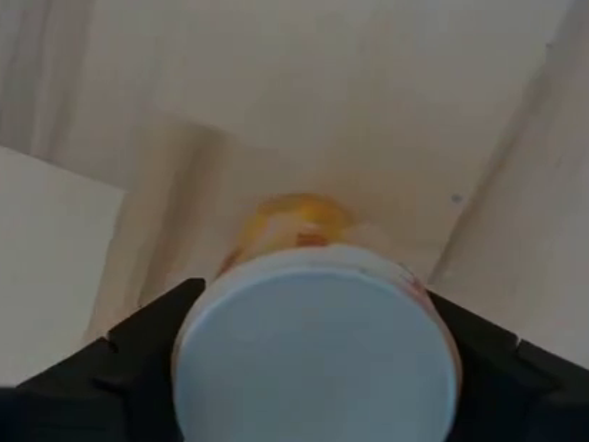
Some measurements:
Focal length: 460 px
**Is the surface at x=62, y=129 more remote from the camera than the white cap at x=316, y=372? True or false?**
true

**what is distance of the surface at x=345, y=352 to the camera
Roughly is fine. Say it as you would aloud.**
seven centimetres

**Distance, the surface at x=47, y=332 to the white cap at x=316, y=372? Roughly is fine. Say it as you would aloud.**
eleven centimetres

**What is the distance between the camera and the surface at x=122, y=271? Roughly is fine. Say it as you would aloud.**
fourteen centimetres

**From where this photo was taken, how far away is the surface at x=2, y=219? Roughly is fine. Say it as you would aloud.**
thirteen centimetres

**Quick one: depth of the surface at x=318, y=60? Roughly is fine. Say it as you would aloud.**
twelve centimetres

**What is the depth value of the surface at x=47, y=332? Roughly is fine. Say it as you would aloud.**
fourteen centimetres

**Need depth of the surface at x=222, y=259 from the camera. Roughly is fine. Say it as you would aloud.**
fourteen centimetres

